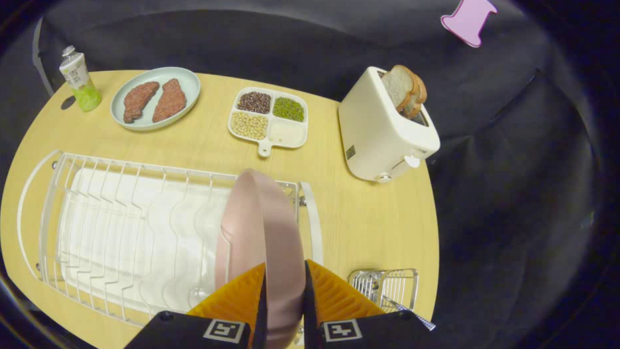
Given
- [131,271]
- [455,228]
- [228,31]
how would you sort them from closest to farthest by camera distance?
1. [131,271]
2. [228,31]
3. [455,228]

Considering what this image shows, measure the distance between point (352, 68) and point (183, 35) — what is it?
47.5 cm

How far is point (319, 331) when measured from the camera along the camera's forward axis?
0.205 ft

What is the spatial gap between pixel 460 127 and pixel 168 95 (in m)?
0.994

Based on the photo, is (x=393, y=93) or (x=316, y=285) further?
(x=393, y=93)

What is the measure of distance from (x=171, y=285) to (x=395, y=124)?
45.0cm

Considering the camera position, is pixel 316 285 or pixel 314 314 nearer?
pixel 314 314

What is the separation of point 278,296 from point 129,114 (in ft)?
1.604

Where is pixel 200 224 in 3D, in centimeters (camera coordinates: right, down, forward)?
(-16.9, 8.8, 29.1)

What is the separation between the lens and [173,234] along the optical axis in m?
0.266

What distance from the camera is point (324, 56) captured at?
0.491 m

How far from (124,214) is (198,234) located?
141 millimetres

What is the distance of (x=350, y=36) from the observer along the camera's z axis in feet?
1.396

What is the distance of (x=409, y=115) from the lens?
0.348 m

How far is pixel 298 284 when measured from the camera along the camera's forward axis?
4.03 inches

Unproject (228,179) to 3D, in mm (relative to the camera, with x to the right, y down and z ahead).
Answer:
(-134, 8, 336)

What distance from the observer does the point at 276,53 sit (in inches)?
18.73

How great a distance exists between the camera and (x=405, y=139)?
31.9 centimetres

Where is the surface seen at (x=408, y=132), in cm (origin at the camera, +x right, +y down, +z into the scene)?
(16.3, -8.0, 32.0)

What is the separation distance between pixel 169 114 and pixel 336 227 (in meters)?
0.422

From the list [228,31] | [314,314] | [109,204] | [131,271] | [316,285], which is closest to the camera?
[314,314]

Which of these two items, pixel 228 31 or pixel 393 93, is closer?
pixel 393 93

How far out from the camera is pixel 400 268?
38.4 cm
